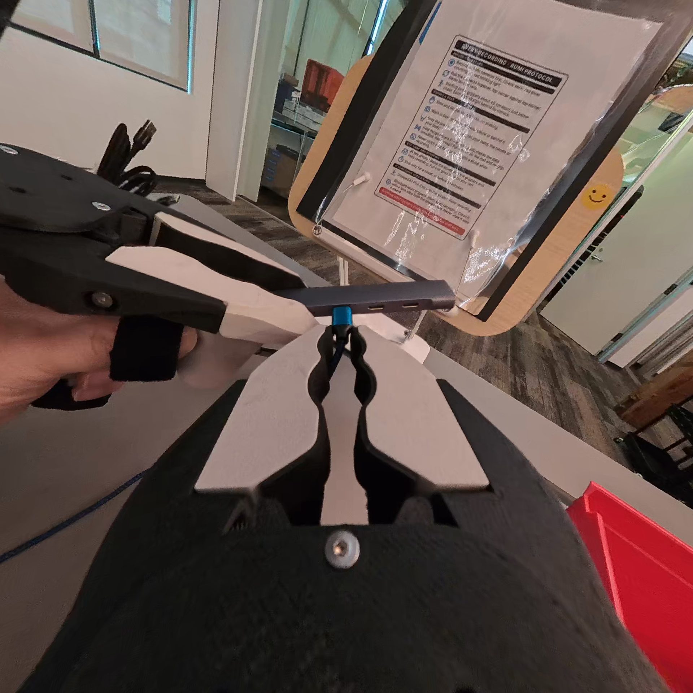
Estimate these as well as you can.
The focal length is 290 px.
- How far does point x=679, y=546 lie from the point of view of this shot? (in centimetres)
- 22.7 cm
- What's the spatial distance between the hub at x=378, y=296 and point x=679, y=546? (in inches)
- 12.3 in
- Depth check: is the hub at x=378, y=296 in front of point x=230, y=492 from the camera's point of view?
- No
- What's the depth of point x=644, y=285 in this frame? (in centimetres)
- 313.1 cm
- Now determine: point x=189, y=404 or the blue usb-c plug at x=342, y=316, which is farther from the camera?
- Point x=189, y=404
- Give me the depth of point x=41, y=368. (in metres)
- 0.113 m
